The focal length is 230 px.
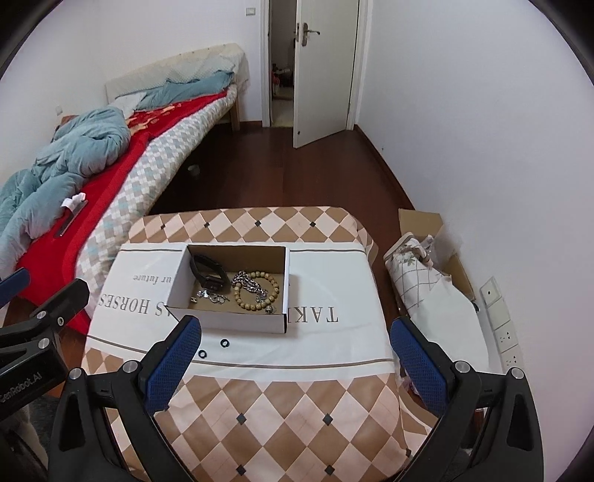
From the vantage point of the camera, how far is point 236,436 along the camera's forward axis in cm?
23.5

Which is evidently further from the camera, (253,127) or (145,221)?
(253,127)

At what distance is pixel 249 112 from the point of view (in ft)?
6.502

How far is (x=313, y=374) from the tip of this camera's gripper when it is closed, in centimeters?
22.8

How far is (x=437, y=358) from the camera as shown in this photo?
0.224 ft

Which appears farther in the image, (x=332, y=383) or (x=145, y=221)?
(x=145, y=221)

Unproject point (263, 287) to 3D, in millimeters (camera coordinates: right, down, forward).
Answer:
(-56, 63, 399)

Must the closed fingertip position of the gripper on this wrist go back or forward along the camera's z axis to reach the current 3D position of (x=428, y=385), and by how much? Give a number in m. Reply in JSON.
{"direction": "back", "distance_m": 0.064}

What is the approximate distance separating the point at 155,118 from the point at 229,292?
1.483 meters

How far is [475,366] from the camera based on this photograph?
0.467 meters

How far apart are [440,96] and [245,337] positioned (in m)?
1.233

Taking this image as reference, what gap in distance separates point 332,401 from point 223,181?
144.1 centimetres

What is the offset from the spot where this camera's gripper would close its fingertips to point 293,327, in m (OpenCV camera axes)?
(-0.003, 0.084, 0.224)

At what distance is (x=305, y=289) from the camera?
400mm

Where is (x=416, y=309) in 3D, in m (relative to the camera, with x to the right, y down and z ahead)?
(0.395, 0.186, 0.657)

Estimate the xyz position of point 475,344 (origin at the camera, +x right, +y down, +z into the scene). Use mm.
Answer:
(577, 295, 517)

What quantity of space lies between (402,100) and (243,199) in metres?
1.200

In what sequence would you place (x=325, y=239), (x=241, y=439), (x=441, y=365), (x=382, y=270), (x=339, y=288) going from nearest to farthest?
(x=441, y=365) → (x=241, y=439) → (x=339, y=288) → (x=325, y=239) → (x=382, y=270)

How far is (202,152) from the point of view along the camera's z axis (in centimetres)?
171.9

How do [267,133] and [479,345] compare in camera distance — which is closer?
[479,345]

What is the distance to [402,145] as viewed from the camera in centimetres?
122.5

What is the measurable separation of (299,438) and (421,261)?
2.500ft

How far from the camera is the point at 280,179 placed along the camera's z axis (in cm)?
143.9

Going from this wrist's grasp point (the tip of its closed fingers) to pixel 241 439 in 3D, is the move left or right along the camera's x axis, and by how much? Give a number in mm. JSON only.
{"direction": "left", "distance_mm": 75}

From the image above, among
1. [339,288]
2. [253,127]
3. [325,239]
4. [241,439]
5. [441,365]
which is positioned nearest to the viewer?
[441,365]

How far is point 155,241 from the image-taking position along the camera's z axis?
0.464 metres

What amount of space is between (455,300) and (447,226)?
371 mm
